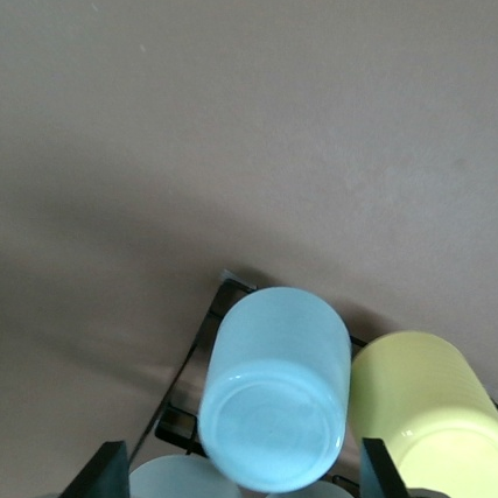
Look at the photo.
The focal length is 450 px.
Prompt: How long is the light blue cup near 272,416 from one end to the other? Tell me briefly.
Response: 3.9 inches.

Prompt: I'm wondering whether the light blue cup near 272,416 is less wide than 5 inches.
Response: yes

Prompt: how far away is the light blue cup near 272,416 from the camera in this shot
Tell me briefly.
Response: Its depth is about 7.7 inches.

